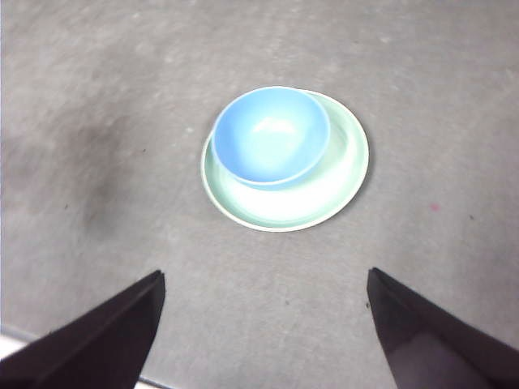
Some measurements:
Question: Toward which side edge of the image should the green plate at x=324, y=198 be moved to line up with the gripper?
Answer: Left

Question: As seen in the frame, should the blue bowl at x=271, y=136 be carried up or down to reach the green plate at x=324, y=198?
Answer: Down

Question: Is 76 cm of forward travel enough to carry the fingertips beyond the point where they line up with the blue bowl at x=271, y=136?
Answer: Yep

